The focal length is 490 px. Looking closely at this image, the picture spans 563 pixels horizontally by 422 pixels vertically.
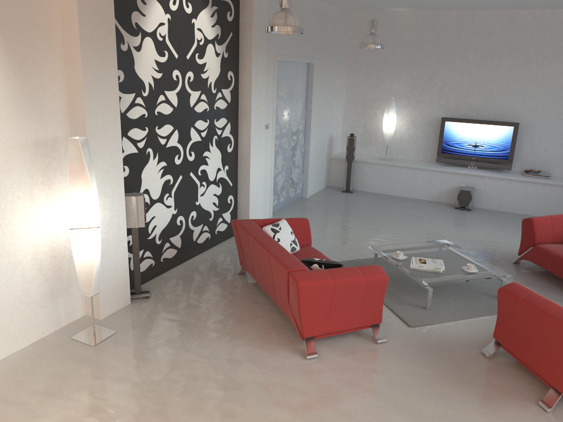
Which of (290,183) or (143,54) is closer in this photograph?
(143,54)

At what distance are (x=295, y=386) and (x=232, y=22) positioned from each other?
14.8 ft

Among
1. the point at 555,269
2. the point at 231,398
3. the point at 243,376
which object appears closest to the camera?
the point at 231,398

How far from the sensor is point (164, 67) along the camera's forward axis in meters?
5.19

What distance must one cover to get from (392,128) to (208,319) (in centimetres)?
638

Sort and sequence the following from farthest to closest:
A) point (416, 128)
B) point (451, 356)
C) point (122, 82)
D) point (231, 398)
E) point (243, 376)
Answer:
point (416, 128), point (122, 82), point (451, 356), point (243, 376), point (231, 398)

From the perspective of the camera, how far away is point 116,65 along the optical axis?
4.33 metres

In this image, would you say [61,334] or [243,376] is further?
[61,334]

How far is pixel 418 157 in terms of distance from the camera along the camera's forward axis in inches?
392

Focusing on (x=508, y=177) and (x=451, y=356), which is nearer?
(x=451, y=356)

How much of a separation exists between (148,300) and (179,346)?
0.98 metres

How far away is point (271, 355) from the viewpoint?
419 centimetres

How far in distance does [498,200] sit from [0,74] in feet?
26.5

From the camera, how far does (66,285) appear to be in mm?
4476

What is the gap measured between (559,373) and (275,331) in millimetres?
2323

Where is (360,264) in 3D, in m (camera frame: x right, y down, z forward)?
(1.00, 0.67, 6.20)

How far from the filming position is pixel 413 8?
8.94 m

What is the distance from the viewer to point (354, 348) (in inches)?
171

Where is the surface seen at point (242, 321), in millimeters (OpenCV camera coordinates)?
(-376, 1070, 4733)

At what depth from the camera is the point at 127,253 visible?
15.9 ft

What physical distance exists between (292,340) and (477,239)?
4150 mm

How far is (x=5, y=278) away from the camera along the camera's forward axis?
12.8 ft

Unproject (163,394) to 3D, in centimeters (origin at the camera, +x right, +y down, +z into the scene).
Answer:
(-88, 137, 364)
